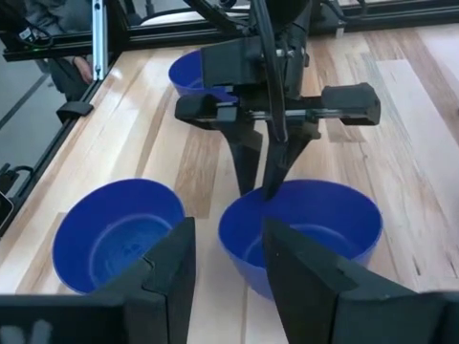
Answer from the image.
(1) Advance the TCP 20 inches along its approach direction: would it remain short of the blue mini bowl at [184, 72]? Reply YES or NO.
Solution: NO
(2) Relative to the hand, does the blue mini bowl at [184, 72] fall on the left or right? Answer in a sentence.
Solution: The lateral correction needed for the blue mini bowl at [184, 72] is to the left.
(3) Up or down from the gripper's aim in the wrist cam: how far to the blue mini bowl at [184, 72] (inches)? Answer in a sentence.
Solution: According to the wrist camera, the blue mini bowl at [184, 72] sits relative to the claw's center line at 1.3 inches up.
